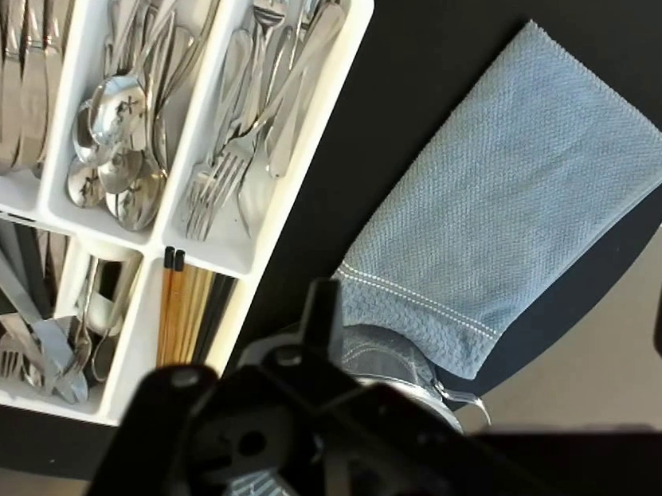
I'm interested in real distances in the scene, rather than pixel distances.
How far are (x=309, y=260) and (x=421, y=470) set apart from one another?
52.6cm

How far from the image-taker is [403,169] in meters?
0.551

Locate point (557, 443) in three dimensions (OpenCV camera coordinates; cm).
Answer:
(3.6, 3.2, 9.1)

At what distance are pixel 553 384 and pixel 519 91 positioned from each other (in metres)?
0.808

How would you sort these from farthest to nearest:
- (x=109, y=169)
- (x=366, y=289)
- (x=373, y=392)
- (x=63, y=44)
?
1. (x=366, y=289)
2. (x=109, y=169)
3. (x=63, y=44)
4. (x=373, y=392)

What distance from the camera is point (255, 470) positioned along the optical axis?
11.8cm

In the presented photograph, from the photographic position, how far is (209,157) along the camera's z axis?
1.734 feet

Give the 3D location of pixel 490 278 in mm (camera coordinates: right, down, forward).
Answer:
(167, 32, 600)

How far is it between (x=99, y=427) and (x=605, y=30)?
26.22 inches

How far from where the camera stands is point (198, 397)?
10.5 cm

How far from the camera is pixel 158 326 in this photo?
1.941 feet

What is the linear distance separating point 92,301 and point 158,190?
14.4cm

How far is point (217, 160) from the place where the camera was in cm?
52.7

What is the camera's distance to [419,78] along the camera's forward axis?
1.657 ft

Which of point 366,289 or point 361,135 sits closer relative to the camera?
point 361,135

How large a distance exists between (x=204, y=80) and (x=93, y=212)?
0.533ft

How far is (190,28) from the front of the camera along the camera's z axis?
475 millimetres

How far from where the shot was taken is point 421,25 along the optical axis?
482mm

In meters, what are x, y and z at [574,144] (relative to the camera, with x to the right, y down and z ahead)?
(0.227, -0.097, 0.525)

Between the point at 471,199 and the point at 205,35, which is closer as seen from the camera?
the point at 205,35

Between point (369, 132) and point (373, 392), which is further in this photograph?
point (369, 132)

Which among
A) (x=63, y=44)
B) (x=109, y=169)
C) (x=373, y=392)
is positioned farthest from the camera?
(x=109, y=169)

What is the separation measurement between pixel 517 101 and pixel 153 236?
1.115ft
